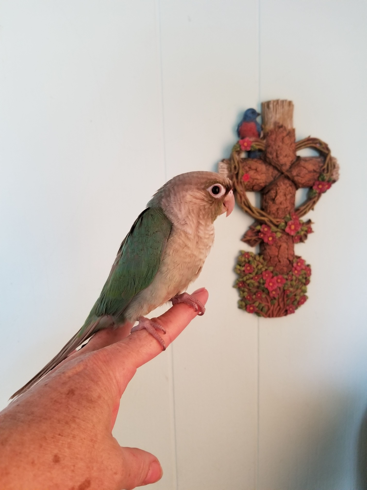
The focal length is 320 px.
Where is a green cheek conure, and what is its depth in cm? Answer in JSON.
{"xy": [158, 258], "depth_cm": 22.7}
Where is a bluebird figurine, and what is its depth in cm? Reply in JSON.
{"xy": [250, 129], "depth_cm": 33.8}
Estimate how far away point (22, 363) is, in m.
0.345
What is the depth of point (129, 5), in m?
0.324
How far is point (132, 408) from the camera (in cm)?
37.2
